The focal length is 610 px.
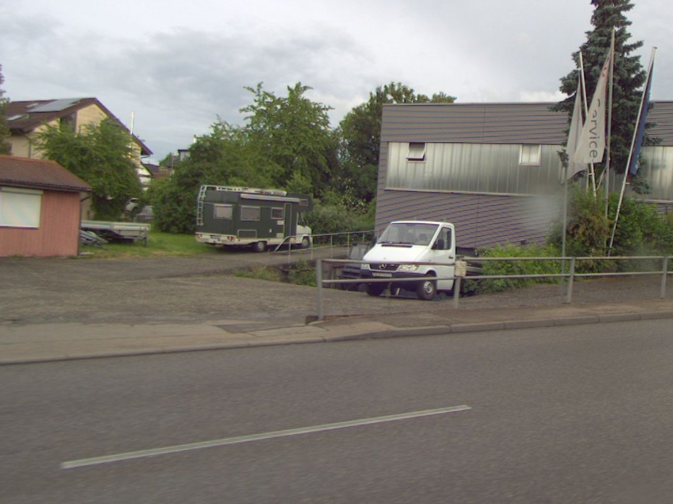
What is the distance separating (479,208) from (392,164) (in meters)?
5.36

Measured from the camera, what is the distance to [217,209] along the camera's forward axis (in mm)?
28500

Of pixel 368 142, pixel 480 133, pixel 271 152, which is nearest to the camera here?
pixel 480 133

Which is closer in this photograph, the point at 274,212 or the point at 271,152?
the point at 274,212

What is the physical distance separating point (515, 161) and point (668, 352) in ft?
75.2

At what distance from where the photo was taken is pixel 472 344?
7.55 meters

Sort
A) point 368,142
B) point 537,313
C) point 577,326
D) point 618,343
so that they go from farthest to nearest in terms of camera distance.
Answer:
point 368,142 > point 537,313 > point 577,326 > point 618,343

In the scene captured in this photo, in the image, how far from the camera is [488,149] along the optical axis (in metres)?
29.7

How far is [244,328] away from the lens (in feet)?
28.4

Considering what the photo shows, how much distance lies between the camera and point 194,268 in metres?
19.5

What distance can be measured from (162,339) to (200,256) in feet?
50.8

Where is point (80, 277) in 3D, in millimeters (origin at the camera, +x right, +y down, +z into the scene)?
(-6075, 590, 15540)

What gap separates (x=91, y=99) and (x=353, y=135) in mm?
24217

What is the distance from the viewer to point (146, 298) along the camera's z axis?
12.5m

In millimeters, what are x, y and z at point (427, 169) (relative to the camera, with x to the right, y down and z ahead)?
(4750, -4132, 31254)

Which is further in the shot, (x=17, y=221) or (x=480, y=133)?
(x=480, y=133)

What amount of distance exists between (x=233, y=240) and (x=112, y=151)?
76.8ft

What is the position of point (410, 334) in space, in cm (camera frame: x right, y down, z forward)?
(104, 111, 846)

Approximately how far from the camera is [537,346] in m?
7.52

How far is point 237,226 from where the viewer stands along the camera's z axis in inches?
1114

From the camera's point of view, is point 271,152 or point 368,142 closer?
point 271,152

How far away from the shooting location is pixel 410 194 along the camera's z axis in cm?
3149

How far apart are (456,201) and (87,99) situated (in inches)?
1587
